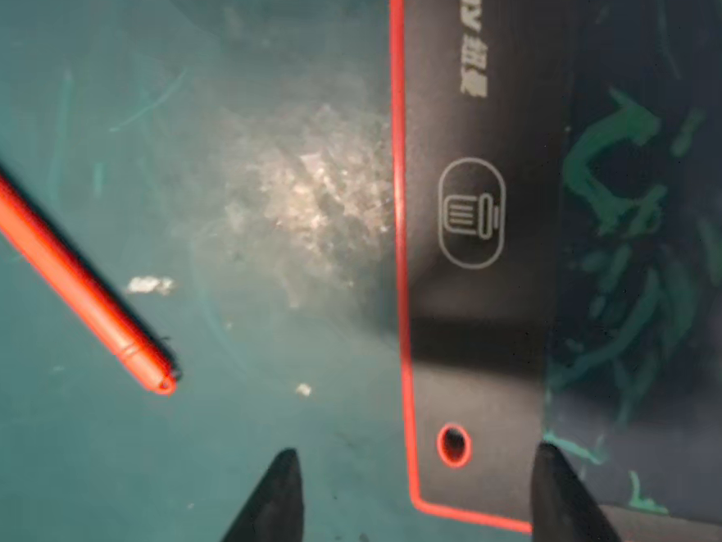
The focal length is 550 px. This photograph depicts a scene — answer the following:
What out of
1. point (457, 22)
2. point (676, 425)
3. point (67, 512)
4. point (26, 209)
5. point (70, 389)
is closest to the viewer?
point (457, 22)

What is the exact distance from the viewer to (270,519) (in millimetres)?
85

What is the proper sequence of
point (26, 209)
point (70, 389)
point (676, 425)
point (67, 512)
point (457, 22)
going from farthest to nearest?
point (67, 512) > point (70, 389) > point (26, 209) > point (676, 425) > point (457, 22)

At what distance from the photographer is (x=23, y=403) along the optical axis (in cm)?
16.9

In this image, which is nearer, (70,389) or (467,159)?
(467,159)

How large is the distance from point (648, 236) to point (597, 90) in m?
0.027

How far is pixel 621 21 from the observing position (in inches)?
3.17

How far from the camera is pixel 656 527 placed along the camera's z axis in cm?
12.7

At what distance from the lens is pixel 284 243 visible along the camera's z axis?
120mm

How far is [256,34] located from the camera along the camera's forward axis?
10.0 cm

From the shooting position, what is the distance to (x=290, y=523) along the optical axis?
9.5 centimetres

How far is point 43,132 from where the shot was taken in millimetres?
124

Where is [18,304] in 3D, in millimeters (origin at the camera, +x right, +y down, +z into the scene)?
(-86, 6, 152)

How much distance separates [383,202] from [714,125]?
0.059 meters

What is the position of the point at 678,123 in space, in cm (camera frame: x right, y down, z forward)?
(5.3, -2.3, 8.5)

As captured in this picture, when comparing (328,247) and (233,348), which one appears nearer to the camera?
(328,247)

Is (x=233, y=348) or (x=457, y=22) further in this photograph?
(x=233, y=348)

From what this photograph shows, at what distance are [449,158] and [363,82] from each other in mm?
21

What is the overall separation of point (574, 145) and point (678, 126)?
0.055 feet

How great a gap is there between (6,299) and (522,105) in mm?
137

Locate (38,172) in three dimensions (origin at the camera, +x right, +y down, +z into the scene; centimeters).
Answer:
(-7.2, -2.2, 13.0)

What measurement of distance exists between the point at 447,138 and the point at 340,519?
10.1cm

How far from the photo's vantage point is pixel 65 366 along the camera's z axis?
15.7 cm
